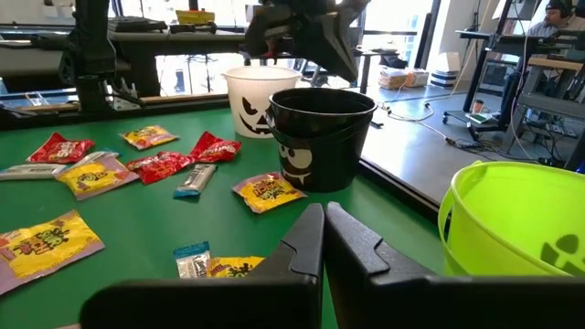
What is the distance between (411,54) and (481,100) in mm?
1582

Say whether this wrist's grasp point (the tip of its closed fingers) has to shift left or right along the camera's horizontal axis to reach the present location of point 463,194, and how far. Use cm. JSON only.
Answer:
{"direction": "right", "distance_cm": 12.3}

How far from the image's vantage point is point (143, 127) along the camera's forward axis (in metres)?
0.606

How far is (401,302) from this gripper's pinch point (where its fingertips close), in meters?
0.064

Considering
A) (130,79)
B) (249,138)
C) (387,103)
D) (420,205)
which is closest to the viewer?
(420,205)

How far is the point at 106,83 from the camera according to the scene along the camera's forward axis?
63.5cm

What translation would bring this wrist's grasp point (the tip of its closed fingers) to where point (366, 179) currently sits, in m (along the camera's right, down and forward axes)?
(0.093, 0.002, 0.345)

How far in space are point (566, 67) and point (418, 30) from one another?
8.618ft

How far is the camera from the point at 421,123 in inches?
137.79

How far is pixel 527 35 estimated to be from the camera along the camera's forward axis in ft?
8.800

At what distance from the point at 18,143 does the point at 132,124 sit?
0.595 ft

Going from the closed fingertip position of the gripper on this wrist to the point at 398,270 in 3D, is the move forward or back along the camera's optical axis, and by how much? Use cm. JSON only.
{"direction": "back", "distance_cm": 4.8}

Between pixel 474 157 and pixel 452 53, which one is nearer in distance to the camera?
pixel 474 157

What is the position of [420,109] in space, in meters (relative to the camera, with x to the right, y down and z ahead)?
(1.634, -0.758, 3.960)

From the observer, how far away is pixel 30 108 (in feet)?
2.024

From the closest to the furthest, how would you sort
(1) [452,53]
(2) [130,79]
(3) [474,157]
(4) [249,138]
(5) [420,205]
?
(5) [420,205] → (4) [249,138] → (2) [130,79] → (3) [474,157] → (1) [452,53]

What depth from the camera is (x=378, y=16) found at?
4.221 m

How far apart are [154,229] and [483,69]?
4.015 m

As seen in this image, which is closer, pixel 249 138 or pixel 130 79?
pixel 249 138

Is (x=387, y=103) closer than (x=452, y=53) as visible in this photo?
Yes

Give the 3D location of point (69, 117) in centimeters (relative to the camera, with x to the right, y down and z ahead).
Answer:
(-46.8, -10.0, 60.3)

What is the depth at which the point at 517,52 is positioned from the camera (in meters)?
2.761

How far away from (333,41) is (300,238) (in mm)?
295

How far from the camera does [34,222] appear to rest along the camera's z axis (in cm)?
32.7

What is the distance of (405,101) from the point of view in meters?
4.278

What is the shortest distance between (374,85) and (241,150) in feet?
16.134

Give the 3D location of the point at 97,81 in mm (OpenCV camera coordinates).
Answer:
(-410, -172, 601)
